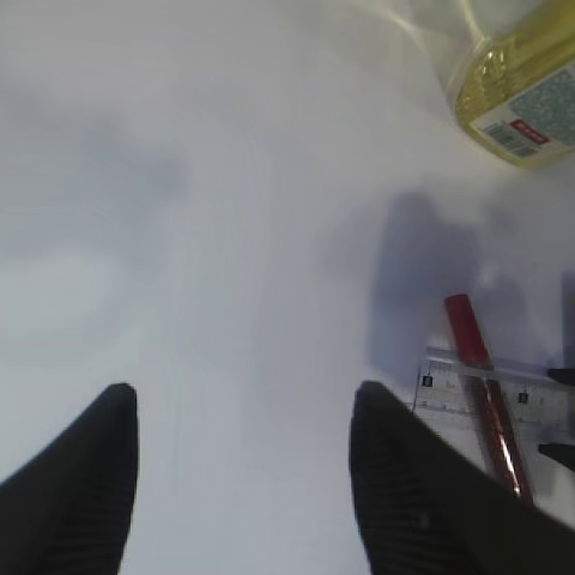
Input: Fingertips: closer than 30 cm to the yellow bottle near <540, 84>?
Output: yes
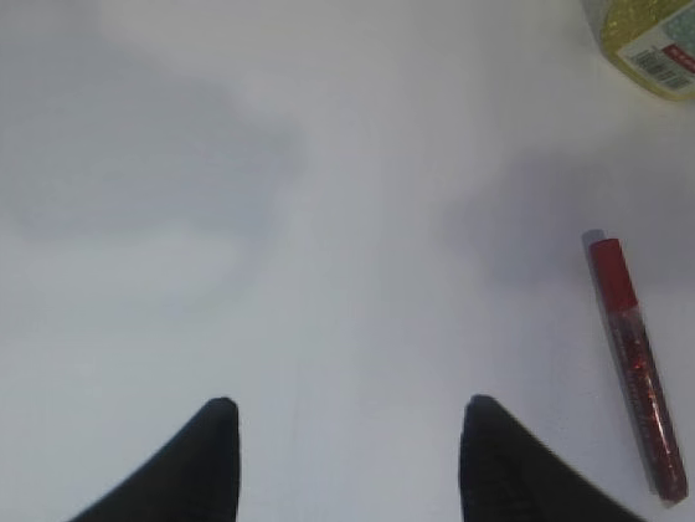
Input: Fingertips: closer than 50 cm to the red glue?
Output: yes
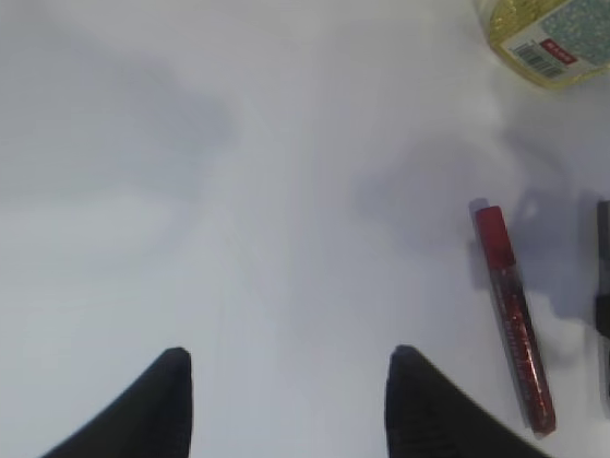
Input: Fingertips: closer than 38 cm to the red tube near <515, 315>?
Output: yes
